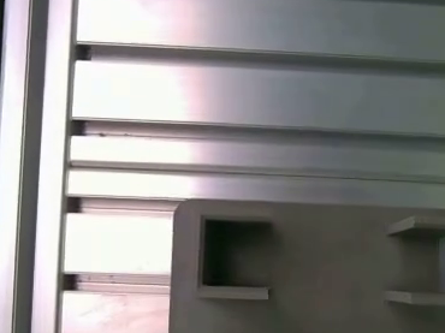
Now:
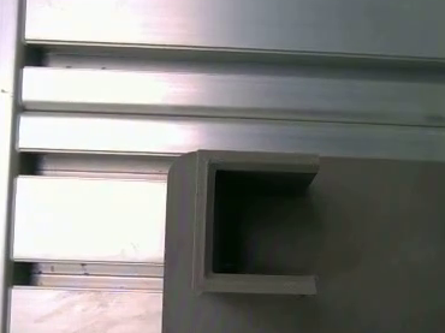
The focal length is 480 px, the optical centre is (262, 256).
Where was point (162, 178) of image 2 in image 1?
[168, 215]
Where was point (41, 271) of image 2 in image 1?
[81, 280]
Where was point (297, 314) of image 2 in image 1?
[262, 312]
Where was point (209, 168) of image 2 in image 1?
[201, 218]
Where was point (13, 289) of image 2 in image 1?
[64, 293]
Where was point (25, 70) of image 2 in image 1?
[72, 138]
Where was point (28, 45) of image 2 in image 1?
[74, 120]
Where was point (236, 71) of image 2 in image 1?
[221, 139]
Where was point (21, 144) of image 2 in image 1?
[69, 191]
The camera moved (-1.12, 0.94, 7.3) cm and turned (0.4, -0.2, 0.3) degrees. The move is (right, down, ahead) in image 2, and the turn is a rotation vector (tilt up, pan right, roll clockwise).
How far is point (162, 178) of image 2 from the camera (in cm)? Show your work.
In image 1: (168, 215)
Lens distortion: small
Without the rotation = (168, 215) rotated by (-0.4, 0.2, -0.3) degrees = (170, 219)
Shift in y = 219 - 178 = 41 px
Pixels from centre = 219 - 256 = -37 px
Depth = (focal length * move down - pixels from centre * move ahead) / shift = (480 * 0.94 - (-37) * 7.3) / 41 = (451.2 - (-270.1)) / 41 = 721.3 / 41 = 17.6 cm
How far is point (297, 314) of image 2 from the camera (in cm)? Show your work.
In image 1: (262, 312)
Lens distortion: small
Without the rotation = (262, 312) rotated by (-0.4, 0.2, -0.3) degrees = (264, 315)
Shift in x = 264 - 297 = -33 px
Pixels from centre = 264 - 262 = 2 px
Depth = (focal length * move right - pixels from centre * move ahead) / shift = (480 * (-1.12) - 2 * 7.3) / (-33) = (-537.6 - 14.6) / (-33) = -552.2 / (-33) = 16.7 cm
